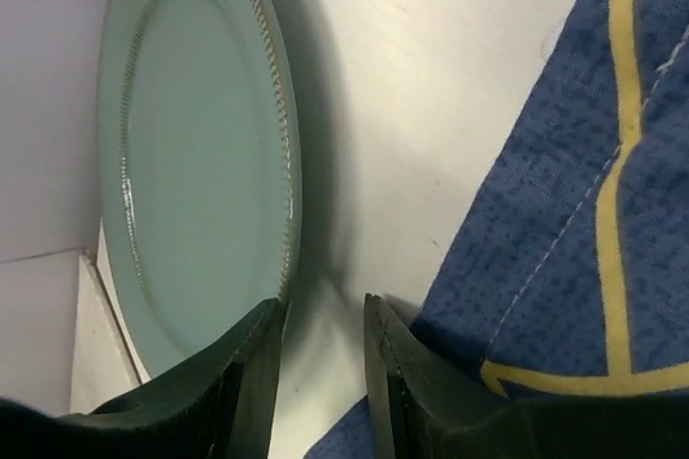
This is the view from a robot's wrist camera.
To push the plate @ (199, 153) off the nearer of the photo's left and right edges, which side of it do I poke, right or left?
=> right
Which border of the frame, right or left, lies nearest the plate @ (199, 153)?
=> left
